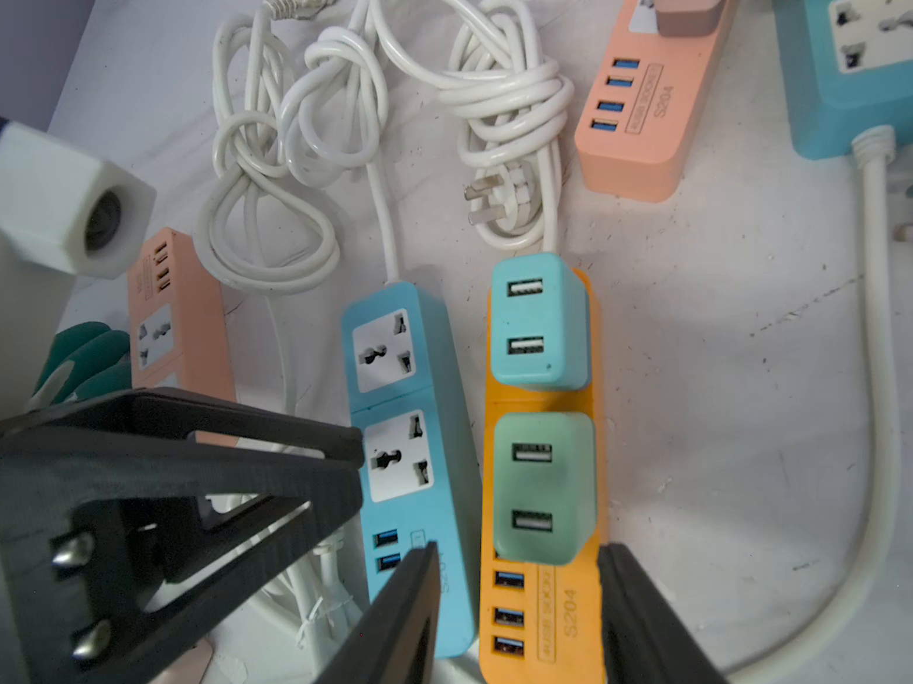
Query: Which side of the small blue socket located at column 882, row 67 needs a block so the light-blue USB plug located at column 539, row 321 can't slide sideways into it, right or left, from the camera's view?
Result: Left
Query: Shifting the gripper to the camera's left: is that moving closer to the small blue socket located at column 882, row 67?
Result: No
